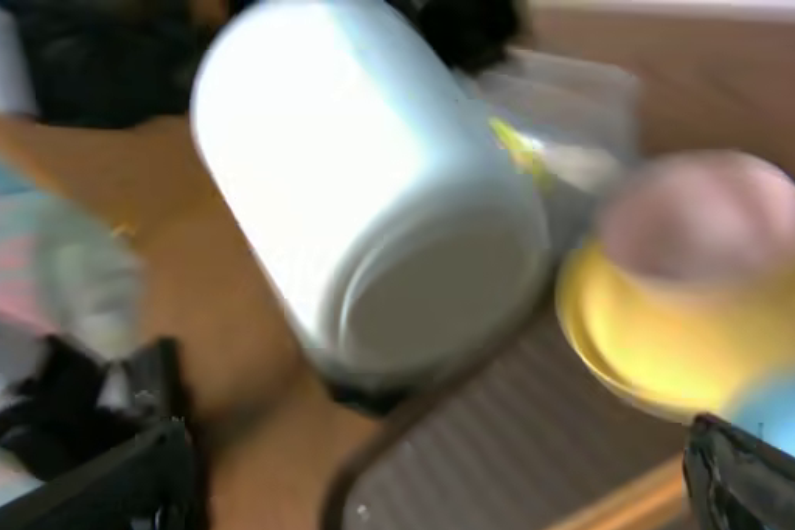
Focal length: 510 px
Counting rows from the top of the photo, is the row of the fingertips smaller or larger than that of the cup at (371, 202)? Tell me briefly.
The row number is larger for the fingertips.

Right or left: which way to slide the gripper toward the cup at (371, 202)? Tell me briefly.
Left.

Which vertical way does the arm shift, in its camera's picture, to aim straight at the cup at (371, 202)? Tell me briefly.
Up, toward the cup at (371, 202).

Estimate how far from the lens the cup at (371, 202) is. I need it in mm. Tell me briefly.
Looks like 103 mm.

